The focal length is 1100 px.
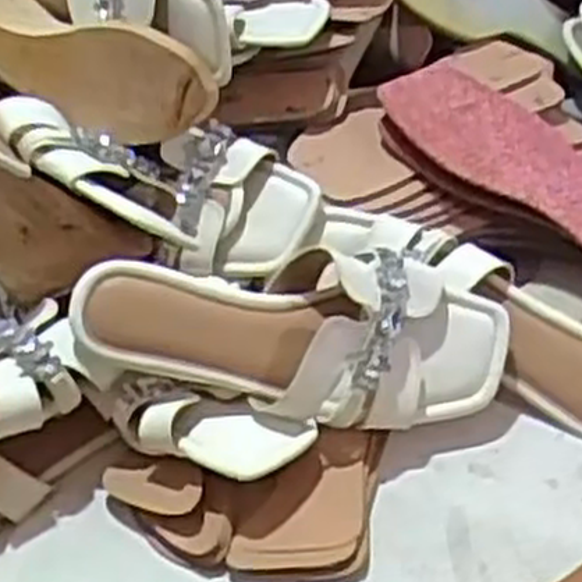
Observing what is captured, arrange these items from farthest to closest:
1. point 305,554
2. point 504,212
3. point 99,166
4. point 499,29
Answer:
point 499,29 → point 504,212 → point 99,166 → point 305,554

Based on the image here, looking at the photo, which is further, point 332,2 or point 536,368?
point 332,2

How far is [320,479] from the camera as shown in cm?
62.7

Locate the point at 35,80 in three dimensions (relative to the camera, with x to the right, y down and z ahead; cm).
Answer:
(-16.1, -13.3, 68.4)

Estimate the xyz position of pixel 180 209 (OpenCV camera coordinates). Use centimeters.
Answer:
(-7.0, -5.1, 69.1)

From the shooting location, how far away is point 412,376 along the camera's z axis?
62.4 centimetres

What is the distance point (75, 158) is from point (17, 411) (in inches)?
5.90

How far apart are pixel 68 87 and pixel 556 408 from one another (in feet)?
1.144

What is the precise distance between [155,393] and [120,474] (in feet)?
0.164

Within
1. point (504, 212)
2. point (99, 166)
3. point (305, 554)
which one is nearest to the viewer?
point (305, 554)

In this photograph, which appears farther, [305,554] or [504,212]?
[504,212]

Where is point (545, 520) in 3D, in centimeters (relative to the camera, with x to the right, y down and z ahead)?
(13.8, 12.4, 60.8)

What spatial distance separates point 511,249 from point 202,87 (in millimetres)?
230

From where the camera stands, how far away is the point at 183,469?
617mm

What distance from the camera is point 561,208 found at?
2.279ft

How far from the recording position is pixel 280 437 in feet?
2.015

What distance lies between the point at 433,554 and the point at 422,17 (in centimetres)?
40.1

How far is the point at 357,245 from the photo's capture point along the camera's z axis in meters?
0.663

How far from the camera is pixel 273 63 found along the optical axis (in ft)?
2.379

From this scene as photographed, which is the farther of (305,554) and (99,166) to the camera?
(99,166)

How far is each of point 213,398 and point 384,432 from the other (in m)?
0.099

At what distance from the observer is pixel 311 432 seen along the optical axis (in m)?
0.614

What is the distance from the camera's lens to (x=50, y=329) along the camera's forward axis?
0.619 meters
